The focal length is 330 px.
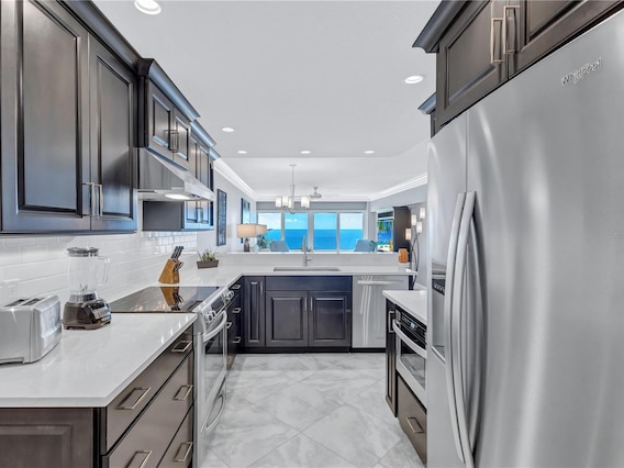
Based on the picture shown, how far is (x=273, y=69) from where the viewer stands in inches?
78.2

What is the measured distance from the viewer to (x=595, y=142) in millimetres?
650

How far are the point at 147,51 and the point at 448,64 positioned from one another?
1554mm

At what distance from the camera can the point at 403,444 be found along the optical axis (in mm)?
2181

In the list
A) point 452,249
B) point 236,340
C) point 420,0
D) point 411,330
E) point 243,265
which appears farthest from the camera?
point 243,265

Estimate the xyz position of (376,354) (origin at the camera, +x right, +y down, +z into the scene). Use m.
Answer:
(0.71, 1.34, 3.74)

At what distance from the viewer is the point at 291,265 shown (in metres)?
4.38

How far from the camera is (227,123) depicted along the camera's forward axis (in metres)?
2.94

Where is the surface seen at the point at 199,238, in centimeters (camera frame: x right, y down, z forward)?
(-145, 6, 422)

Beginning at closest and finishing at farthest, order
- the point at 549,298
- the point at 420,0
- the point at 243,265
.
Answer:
the point at 549,298 → the point at 420,0 → the point at 243,265

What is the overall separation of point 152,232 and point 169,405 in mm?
1742

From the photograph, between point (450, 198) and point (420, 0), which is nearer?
point (450, 198)

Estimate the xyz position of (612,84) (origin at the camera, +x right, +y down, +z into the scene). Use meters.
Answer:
(0.53, -0.27, 0.62)

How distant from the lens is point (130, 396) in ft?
3.53

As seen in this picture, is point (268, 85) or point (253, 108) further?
point (253, 108)

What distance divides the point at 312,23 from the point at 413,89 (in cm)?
98

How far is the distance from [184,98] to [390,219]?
343 inches

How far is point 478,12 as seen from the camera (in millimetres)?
1210

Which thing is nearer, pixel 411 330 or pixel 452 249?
pixel 452 249

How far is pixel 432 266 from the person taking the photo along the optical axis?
138cm

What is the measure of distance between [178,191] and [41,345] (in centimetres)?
111

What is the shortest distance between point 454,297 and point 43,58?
5.30 feet

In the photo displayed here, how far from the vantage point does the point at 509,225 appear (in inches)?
34.4
